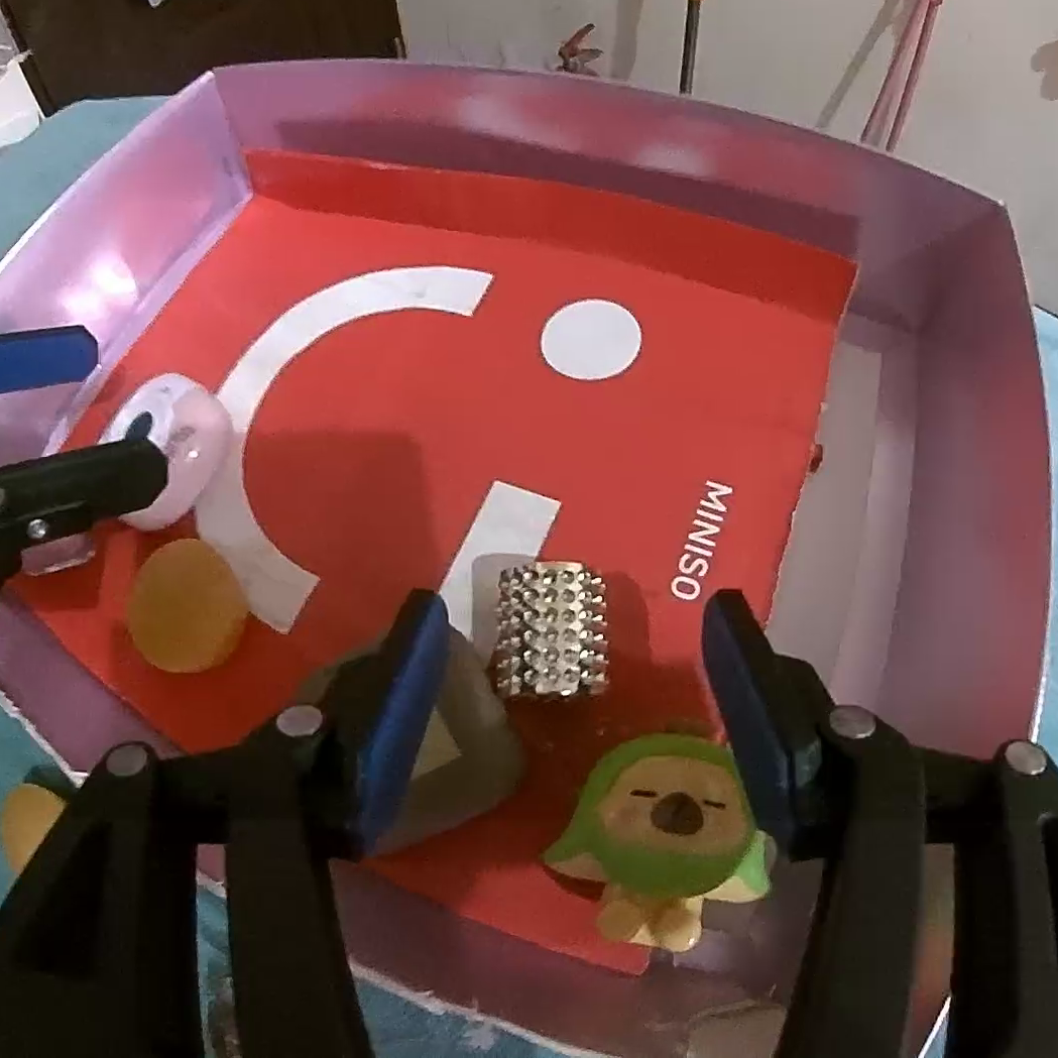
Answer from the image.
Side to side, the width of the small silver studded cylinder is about 0.9 inches.
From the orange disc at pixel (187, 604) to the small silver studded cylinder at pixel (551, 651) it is 3.9 inches.
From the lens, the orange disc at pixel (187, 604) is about 5.4 inches away.
